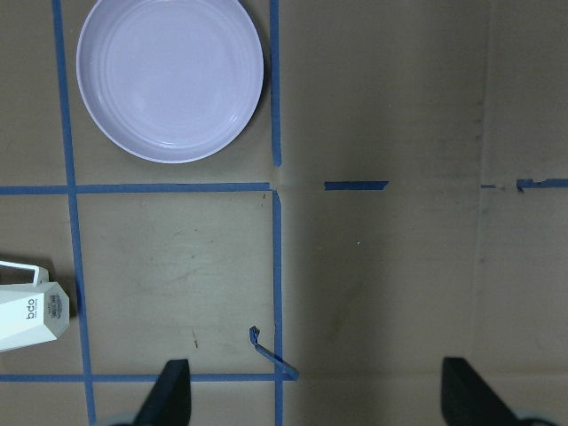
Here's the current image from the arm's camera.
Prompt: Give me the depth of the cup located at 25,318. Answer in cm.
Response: It's roughly 43.6 cm from the lens.

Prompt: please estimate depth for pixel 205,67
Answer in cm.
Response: 45.3 cm, roughly.

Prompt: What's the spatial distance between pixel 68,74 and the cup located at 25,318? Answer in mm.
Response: They're about 270 mm apart.

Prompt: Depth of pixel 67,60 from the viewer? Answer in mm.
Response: Around 457 mm.

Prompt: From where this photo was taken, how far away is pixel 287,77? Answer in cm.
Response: It's roughly 46.0 cm from the lens.

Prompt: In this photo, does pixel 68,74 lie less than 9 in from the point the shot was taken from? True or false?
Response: false

